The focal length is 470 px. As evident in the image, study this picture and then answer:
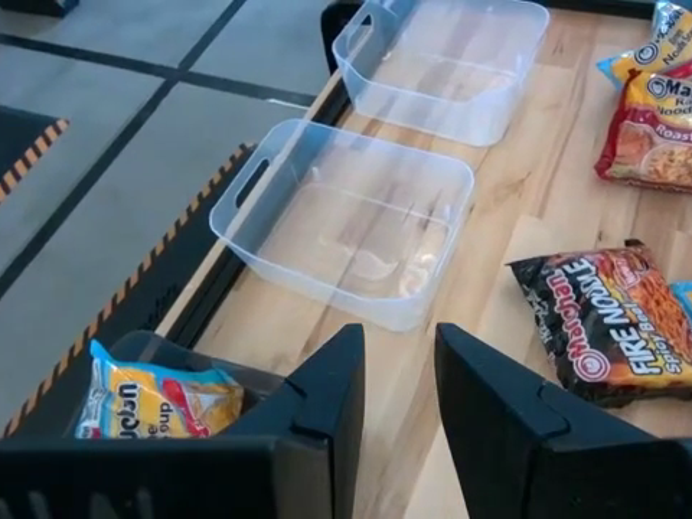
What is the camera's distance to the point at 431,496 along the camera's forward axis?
0.339m

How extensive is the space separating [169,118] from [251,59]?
441 millimetres

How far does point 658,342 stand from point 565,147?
9.28 inches

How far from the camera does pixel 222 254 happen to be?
46.2 centimetres

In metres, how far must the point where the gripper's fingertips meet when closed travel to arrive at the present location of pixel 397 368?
0.294

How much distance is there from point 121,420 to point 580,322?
13.16 inches

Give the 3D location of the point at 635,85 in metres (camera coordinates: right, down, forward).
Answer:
(0.282, -0.170, 0.449)

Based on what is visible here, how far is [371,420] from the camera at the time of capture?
0.375 metres

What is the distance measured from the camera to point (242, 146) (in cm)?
174.9

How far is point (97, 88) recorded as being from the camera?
210.6 cm

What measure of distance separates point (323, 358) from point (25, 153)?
7.559 feet

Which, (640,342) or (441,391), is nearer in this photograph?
(441,391)

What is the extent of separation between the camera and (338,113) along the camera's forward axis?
55.2 cm

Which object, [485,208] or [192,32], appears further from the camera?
[192,32]

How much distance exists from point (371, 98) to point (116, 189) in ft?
4.951

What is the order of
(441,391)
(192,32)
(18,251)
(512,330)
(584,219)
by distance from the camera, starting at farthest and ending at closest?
1. (192,32)
2. (18,251)
3. (584,219)
4. (512,330)
5. (441,391)

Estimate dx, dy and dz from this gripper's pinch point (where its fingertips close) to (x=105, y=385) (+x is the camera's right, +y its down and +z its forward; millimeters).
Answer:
(-176, 66, 210)

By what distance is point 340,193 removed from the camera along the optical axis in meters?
0.499

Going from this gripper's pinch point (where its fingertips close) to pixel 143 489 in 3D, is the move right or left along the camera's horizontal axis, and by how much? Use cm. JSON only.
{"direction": "left", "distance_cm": 2.8}

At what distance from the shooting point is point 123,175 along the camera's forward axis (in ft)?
5.868

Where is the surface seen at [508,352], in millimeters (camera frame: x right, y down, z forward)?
(135, 77, 385)

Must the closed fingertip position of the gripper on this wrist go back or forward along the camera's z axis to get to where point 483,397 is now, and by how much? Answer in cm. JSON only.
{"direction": "back", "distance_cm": 3.5}

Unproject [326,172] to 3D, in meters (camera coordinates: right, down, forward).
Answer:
(-0.021, -0.096, 0.518)

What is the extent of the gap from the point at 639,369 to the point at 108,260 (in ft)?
5.322

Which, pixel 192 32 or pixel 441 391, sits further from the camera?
pixel 192 32

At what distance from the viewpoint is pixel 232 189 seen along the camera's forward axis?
421mm

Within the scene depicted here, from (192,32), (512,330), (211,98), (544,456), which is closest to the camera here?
(544,456)
